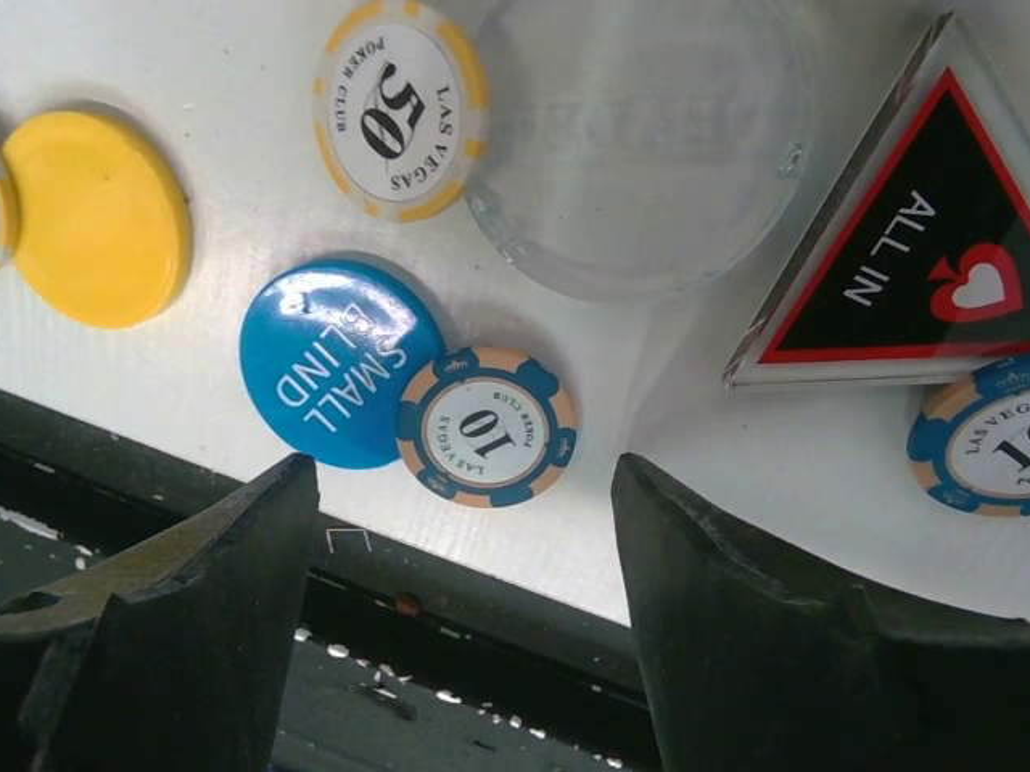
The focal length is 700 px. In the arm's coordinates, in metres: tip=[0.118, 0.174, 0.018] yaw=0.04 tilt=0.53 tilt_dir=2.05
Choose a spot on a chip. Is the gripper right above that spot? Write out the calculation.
Chip: pixel (1027, 441)
Spot straight below the gripper: (475, 445)
Gap right in the image: about 0.105 m
Gap up in the image: about 0.016 m
Image right, in the arm's axes = (cos(yaw), sin(yaw)) = (cos(0.04), sin(0.04)) = (0.999, 0.040)
Image up, in the arm's axes = (-sin(yaw), cos(yaw)) = (-0.040, 0.999)
Move = gap right * image right + gap up * image up = 0.105 * (0.999, 0.040) + 0.016 * (-0.040, 0.999) = (0.104, 0.020) m
Goal = tip + move = (0.118, 0.174) + (0.104, 0.020) = (0.222, 0.194) m
Length of the move = sqrt(0.104^2 + 0.020^2) = 0.106 m
Lined up (within 0.02 m)? 0.106 >= 0.02, so no
